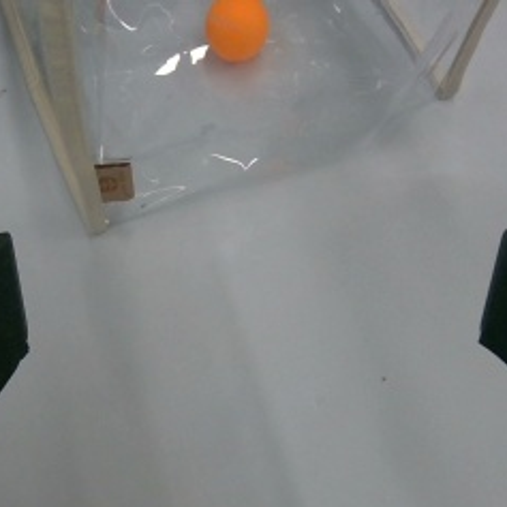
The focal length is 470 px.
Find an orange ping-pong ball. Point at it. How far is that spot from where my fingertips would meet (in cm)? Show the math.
Where the fingertips would meet: pixel (256, 283), depth ≈ 11.2 cm
Orange ping-pong ball: pixel (238, 26), depth ≈ 28.9 cm
Forward = object depth − fingertip depth = 28.9 − 11.2 = 17.7 cm
Right of the fingertips ≈ 0.3 cm
Down from the fingertips ≈ -15.0 cm
Distance = √(forward² + right² + down²) = √(17.7² + 0.3² + (-15.0)²) = 23.2 cm
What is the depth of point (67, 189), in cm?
28.3
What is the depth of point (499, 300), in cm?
8.6
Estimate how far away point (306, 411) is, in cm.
24.4
